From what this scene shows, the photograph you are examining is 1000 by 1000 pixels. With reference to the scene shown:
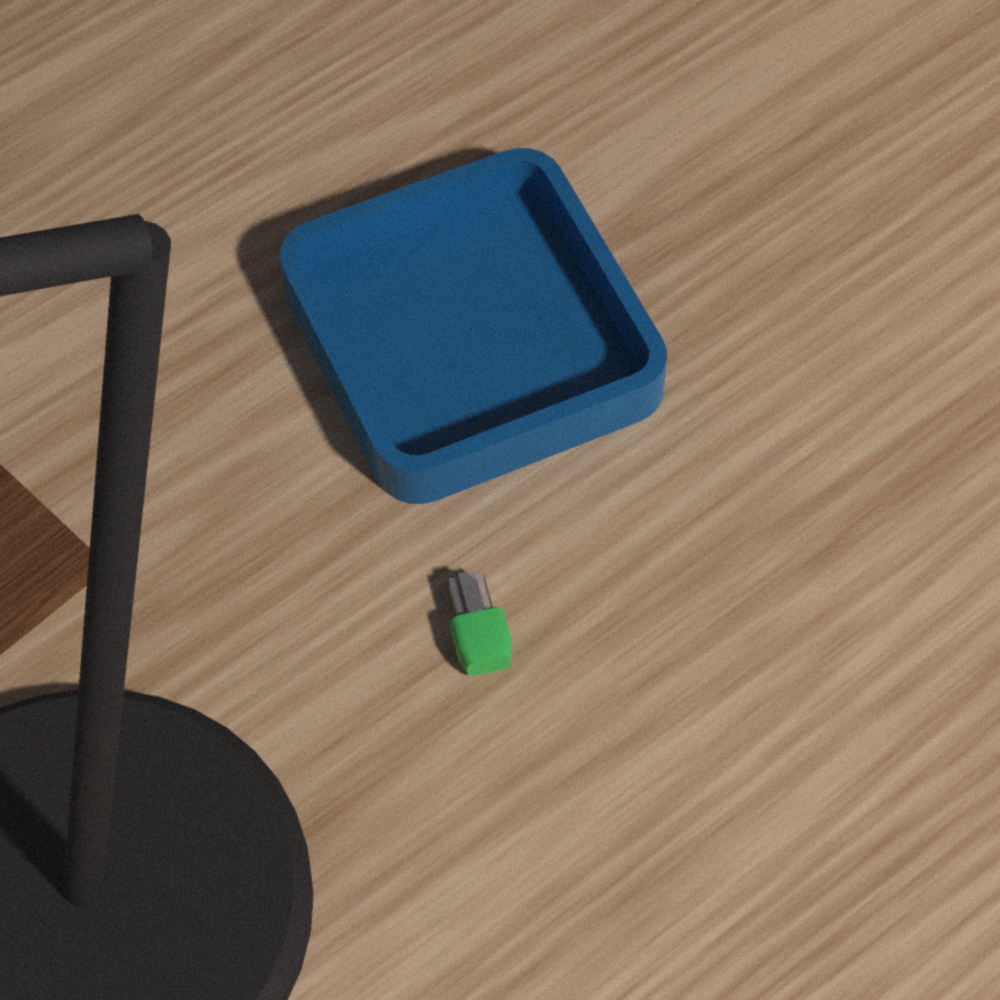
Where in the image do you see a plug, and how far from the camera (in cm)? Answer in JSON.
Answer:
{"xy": [478, 626], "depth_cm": 81.0}

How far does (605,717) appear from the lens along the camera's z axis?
0.806 meters

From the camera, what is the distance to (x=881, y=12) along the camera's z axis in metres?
0.960

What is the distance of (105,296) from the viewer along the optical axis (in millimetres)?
893

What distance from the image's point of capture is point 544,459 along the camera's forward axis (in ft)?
2.811

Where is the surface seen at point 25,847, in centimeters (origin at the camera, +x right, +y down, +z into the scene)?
(-14.3, 10.5, 76.5)

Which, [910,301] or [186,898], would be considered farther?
[910,301]

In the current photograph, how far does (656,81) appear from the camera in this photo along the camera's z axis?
943 millimetres

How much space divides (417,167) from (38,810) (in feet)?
0.938

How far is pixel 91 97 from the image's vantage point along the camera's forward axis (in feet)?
3.087

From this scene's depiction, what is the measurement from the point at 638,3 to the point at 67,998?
0.440 m

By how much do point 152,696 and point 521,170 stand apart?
0.782 feet

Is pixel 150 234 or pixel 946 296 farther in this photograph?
pixel 946 296

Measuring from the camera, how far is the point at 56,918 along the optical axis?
2.469 feet

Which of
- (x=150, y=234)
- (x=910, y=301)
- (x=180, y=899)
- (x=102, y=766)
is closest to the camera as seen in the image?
(x=150, y=234)

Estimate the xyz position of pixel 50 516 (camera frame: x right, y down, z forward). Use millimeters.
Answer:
(-150, 6, 846)

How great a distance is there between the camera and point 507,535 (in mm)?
841

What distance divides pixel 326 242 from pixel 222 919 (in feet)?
0.836
